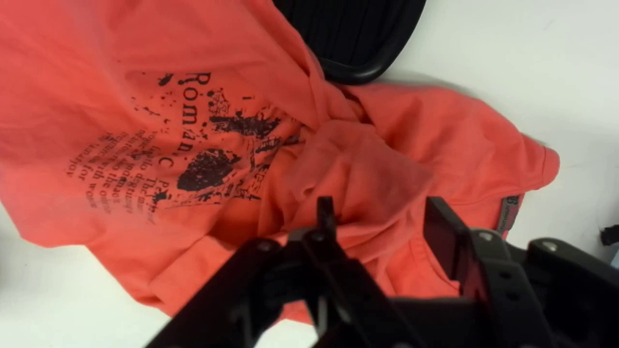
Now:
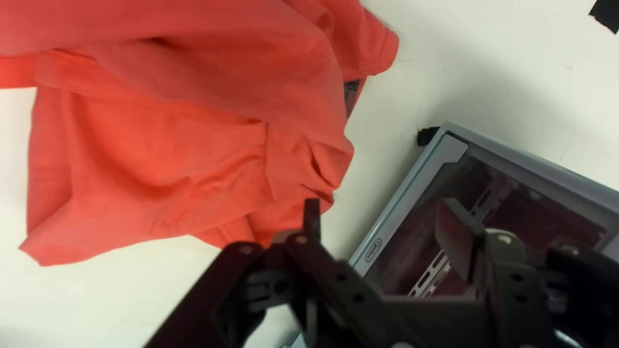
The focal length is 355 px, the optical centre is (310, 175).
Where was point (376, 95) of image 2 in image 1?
[547, 202]
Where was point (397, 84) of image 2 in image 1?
[568, 189]
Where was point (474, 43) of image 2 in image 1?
out of view
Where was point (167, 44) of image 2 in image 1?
hidden
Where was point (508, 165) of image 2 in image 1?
out of view
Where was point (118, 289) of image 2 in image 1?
out of view
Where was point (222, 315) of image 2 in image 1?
on the gripper
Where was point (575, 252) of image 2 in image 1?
on the gripper
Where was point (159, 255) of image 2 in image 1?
out of view
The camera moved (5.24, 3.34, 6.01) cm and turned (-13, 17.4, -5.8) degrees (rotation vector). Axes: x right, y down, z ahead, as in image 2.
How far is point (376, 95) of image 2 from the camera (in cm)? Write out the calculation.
Match in image 1: (547, 202)
Lens distortion: small
Without the rotation = (547, 202) rotated by (13, -17.4, 5.8) degrees = (415, 138)
Disparity in y = 138 - 95 = 43 px
Pixels from centre = 138 - 175 = -37 px
Depth = (focal length · move down - pixels from centre · move ahead) / disparity = (355 · 3.34 - (-37) · 6.01) / 43 = (1185.7 - (-222.37)) / 43 = 1408.07 / 43 = 32.7 cm
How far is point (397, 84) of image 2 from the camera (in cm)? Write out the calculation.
Match in image 1: (568, 189)
Lens distortion: small
Without the rotation = (568, 189) rotated by (13, -17.4, 5.8) degrees = (432, 129)
Disparity in y = 129 - 84 = 45 px
Pixels from centre = 129 - 175 = -46 px
Depth = (focal length · move down - pixels from centre · move ahead) / disparity = (355 · 3.34 - (-46) · 6.01) / 45 = (1185.7 - (-276.46)) / 45 = 1462.16 / 45 = 32.5 cm
